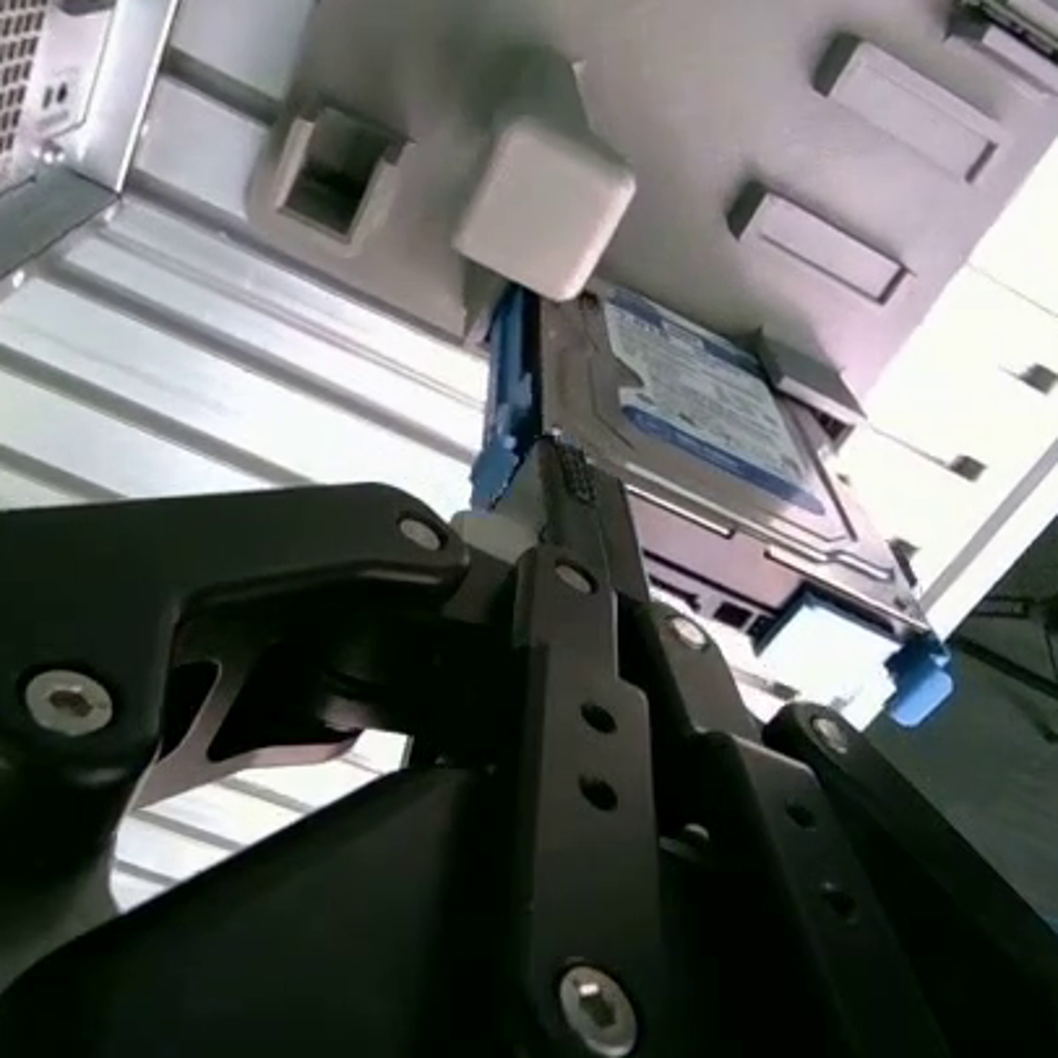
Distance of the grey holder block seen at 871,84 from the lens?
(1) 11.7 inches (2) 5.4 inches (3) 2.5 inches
(1)
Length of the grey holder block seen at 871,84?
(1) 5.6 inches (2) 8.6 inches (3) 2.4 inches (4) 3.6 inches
(3)
